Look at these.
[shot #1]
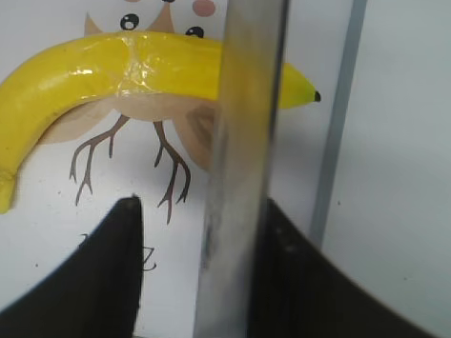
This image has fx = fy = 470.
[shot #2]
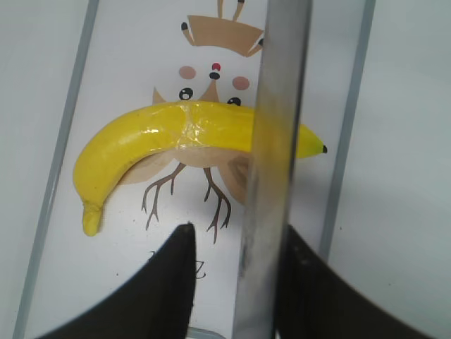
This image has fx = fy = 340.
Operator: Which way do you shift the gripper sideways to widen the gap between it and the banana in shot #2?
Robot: right
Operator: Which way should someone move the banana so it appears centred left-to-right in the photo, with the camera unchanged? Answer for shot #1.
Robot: right
